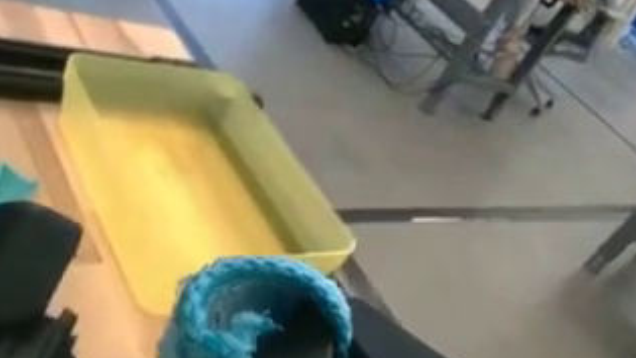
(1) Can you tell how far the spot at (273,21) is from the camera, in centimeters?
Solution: 348.4 cm
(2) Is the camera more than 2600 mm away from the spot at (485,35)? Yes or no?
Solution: yes
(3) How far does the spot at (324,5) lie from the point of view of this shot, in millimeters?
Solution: 3629 mm
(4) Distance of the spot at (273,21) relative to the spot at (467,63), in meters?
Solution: 1.024 m
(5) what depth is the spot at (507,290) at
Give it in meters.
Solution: 2.516 m
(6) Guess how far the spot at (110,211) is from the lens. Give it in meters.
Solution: 0.516 m
